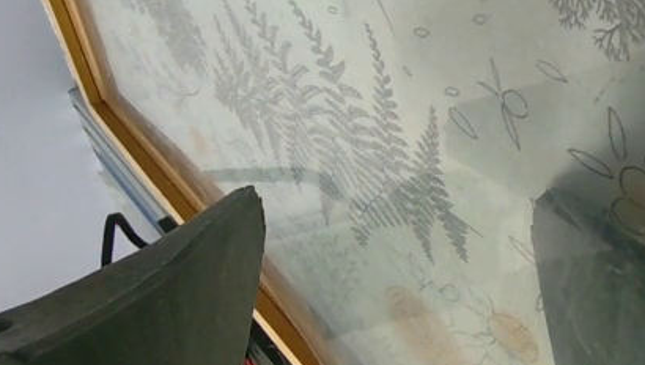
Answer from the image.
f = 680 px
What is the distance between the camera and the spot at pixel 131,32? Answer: about 373 millimetres
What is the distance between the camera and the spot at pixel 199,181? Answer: about 409 millimetres
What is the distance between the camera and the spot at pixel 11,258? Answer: about 748 millimetres
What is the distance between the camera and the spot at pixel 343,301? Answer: about 296 millimetres
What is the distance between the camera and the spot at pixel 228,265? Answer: about 123 millimetres
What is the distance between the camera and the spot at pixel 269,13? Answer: about 219 millimetres
